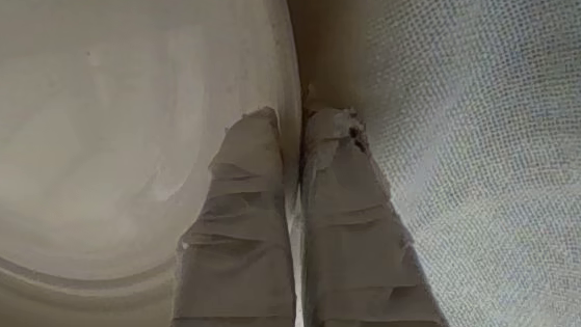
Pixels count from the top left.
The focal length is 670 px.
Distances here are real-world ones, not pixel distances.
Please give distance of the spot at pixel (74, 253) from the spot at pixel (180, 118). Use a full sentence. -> The spot at pixel (74, 253) and the spot at pixel (180, 118) sit about 6.9 cm from each other.
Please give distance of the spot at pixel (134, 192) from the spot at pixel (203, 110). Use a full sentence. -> The spot at pixel (134, 192) and the spot at pixel (203, 110) sit about 4.2 cm from each other.
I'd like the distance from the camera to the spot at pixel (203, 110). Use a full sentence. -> Relative to the camera, the spot at pixel (203, 110) sits at a depth of 17.0 cm.
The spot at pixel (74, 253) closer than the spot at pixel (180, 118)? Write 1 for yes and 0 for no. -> 0
